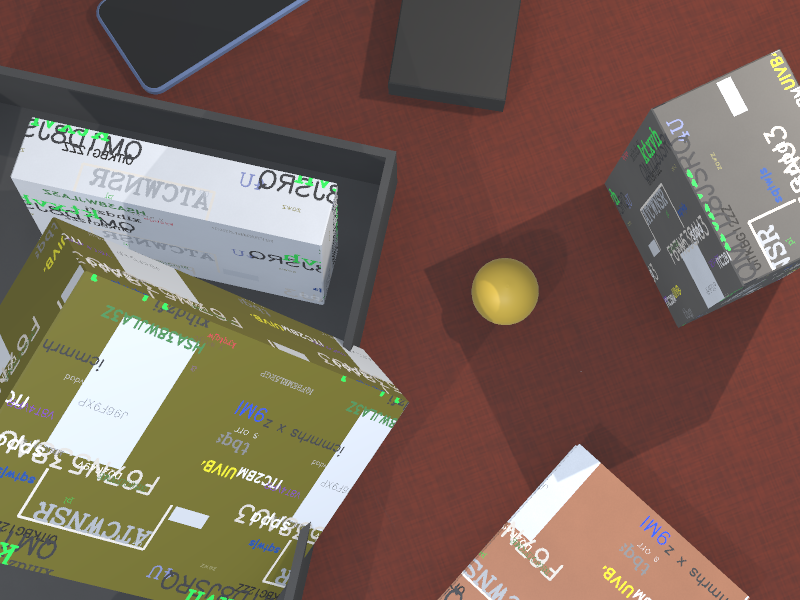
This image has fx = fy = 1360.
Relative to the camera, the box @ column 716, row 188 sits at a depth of 26.3 in.
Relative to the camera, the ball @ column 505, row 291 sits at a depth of 31.0 in.
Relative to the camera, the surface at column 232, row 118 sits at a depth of 30.2 in.
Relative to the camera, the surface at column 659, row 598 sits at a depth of 30.7 in.
